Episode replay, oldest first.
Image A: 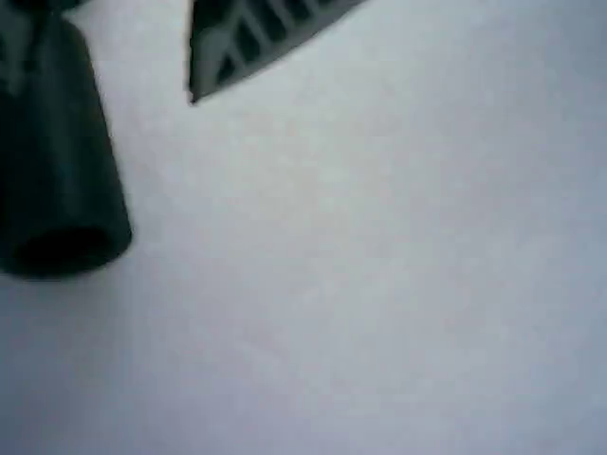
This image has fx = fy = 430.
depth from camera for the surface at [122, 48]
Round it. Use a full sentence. The camera is separated from the surface at [122, 48] by 15 centimeters.
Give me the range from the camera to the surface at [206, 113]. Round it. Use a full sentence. The picture puts the surface at [206, 113] at a depth of 16 centimeters.
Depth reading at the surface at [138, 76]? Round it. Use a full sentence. From the lens, the surface at [138, 76] is about 15 centimeters away.
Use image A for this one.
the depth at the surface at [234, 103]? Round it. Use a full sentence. The distance from the camera to the surface at [234, 103] is 16 centimeters.
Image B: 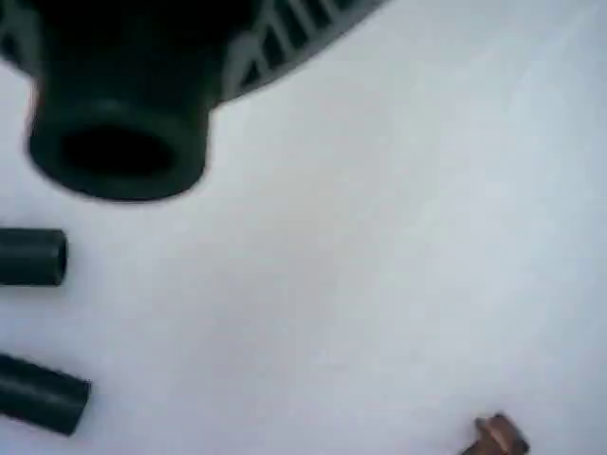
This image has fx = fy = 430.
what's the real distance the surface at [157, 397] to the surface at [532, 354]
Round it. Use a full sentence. distance from the surface at [157, 397] to the surface at [532, 354] is roughly 26 centimeters
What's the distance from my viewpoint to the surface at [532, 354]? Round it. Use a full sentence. The camera sees the surface at [532, 354] at a depth of 30 centimeters.
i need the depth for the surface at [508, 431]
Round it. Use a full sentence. The z-distance from the camera to the surface at [508, 431] is 28 centimeters.
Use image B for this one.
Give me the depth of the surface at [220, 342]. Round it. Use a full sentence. The estimated depth of the surface at [220, 342] from the camera is 29 centimeters.
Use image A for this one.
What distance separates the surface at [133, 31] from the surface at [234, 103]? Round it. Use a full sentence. The 3D distance between the surface at [133, 31] and the surface at [234, 103] comes to 4 centimeters.
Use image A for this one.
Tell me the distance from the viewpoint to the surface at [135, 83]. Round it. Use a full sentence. The surface at [135, 83] appears at a camera distance of 15 centimeters.
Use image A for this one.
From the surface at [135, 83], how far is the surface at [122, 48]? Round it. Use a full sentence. The direct distance between the surface at [135, 83] and the surface at [122, 48] works out to 1 centimeter.
